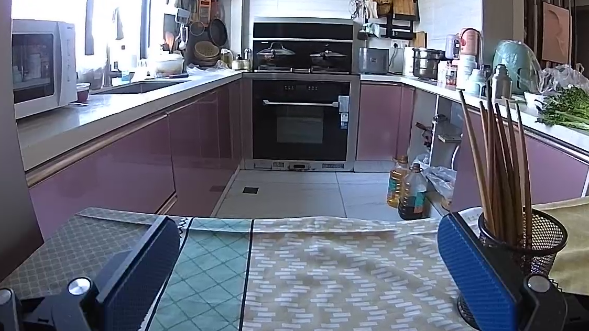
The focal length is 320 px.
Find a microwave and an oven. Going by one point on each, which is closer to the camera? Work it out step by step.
Microwave: at (44, 76), depth ≈ 62.9 cm
Oven: at (303, 117), depth ≈ 251.5 cm
Depths: 62.9 < 251.5
Closer: microwave
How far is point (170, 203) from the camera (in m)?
1.092
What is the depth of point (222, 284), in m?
0.293
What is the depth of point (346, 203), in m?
2.077
